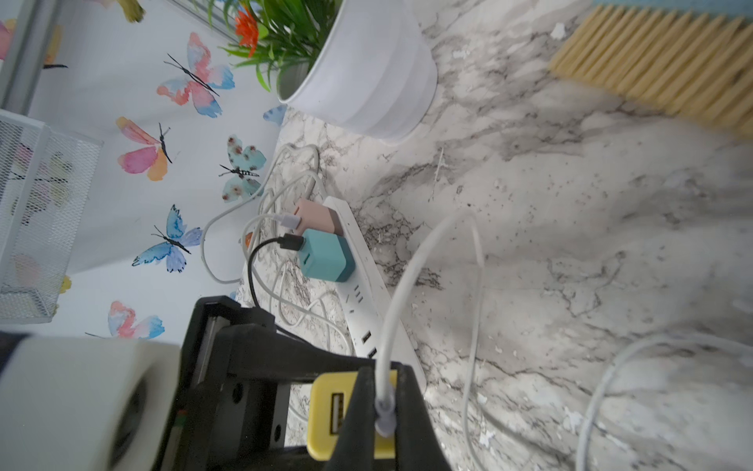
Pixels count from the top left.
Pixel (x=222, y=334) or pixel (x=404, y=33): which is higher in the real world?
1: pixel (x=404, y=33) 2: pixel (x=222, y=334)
2

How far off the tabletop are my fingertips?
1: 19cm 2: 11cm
2

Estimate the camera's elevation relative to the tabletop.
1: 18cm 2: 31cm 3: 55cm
1

